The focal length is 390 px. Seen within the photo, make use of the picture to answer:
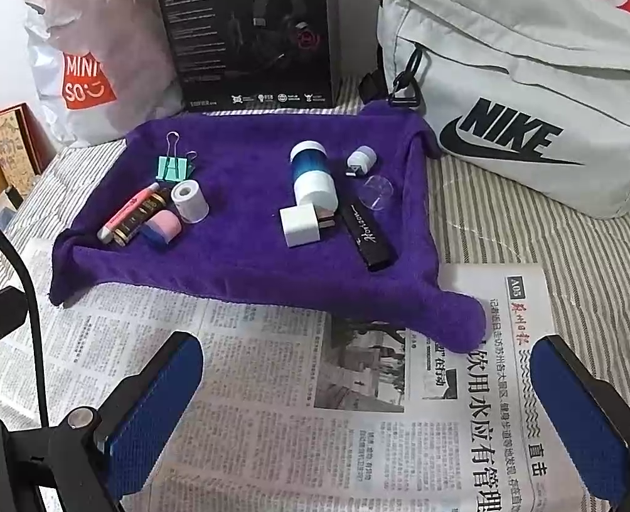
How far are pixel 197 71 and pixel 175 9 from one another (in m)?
0.091

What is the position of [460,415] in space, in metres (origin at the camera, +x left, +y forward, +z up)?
(-0.093, 0.227, -0.108)

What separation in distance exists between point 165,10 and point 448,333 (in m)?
0.463

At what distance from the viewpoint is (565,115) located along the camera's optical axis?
260mm

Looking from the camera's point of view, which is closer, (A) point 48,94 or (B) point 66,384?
(B) point 66,384

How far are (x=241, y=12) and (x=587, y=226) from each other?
44.0 cm

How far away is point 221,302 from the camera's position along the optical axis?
307 mm

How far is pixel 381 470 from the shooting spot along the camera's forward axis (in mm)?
211

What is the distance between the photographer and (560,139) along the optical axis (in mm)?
272

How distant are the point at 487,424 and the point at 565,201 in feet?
0.770

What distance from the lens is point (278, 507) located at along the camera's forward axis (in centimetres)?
20.1

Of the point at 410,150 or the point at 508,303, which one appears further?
the point at 410,150

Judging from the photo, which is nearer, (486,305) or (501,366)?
(501,366)

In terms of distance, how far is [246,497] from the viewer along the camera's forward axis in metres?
0.208

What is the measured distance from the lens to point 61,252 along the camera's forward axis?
11.93 inches

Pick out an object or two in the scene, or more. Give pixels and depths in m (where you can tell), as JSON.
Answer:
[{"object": "blue-white bottle", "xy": [312, 175], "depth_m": 0.328}, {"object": "teal binder clip", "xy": [173, 167], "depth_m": 0.397}, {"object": "white tape roll", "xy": [190, 200], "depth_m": 0.341}, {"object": "newspaper", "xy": [359, 457], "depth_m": 0.219}, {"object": "black stick", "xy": [369, 233], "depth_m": 0.312}, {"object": "purple towel", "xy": [245, 263]}]

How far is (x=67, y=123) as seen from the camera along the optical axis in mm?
444

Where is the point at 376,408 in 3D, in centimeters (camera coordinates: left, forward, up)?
(-3.9, 24.0, -10.2)
